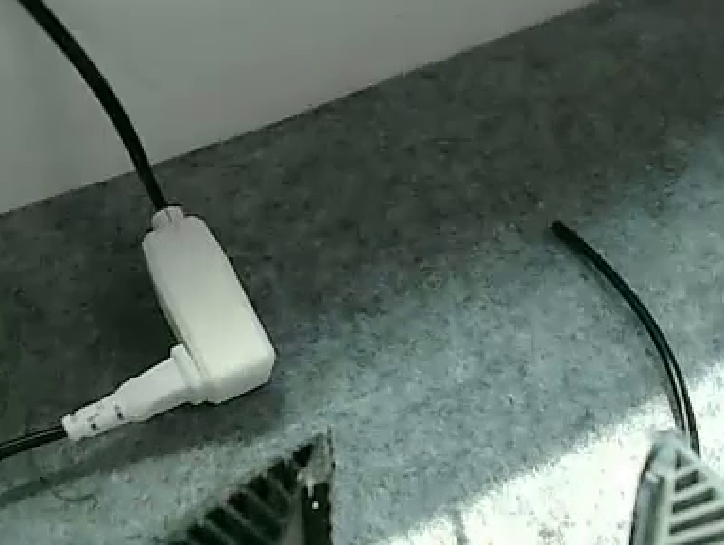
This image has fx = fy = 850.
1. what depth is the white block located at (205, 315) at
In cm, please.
23 cm
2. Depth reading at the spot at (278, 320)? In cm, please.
27 cm
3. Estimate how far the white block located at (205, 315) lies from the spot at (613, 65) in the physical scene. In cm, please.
21 cm
